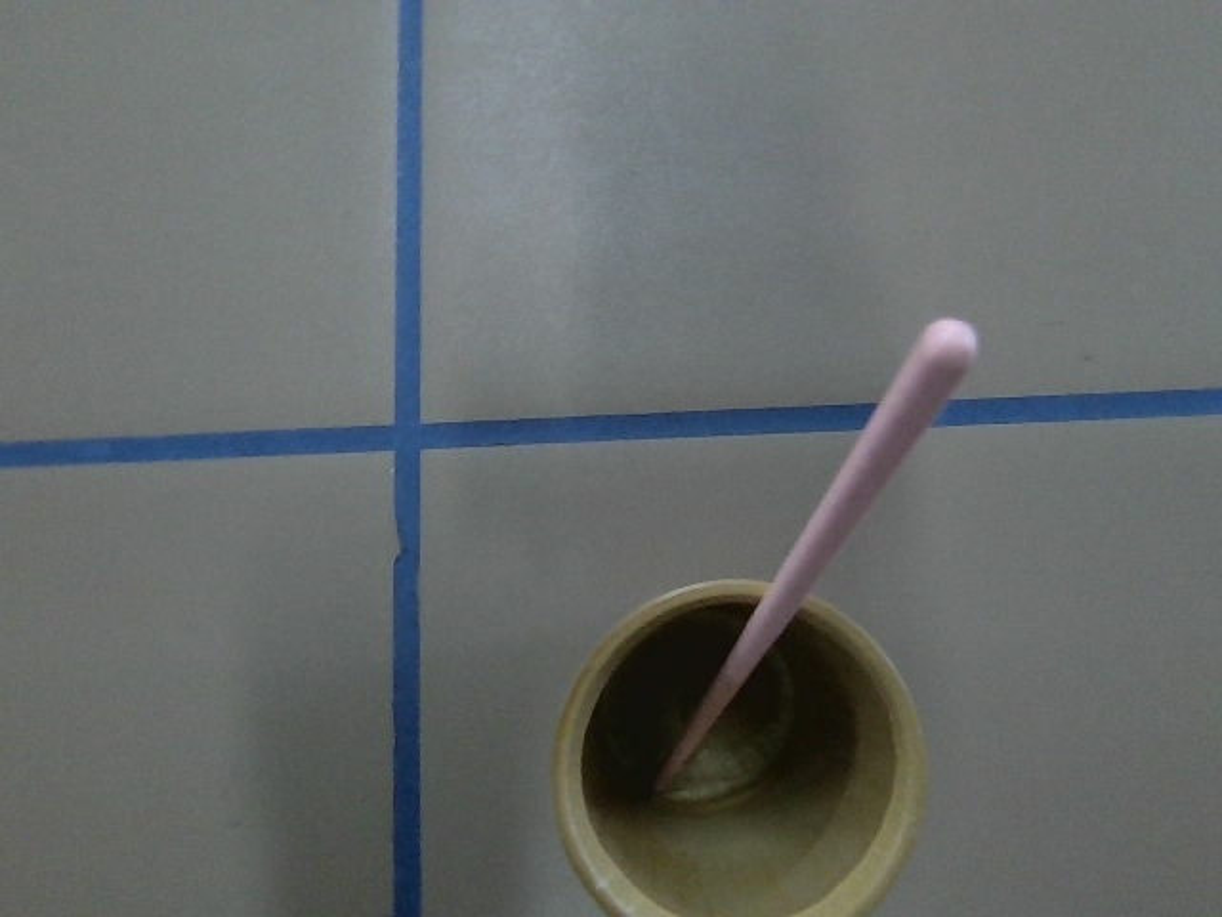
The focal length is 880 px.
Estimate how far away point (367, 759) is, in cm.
32.3
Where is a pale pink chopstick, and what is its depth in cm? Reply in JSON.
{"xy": [940, 358], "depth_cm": 12.7}
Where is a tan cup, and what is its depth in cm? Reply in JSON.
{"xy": [791, 816], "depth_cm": 25.7}
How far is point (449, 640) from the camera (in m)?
0.33
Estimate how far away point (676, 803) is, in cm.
30.2
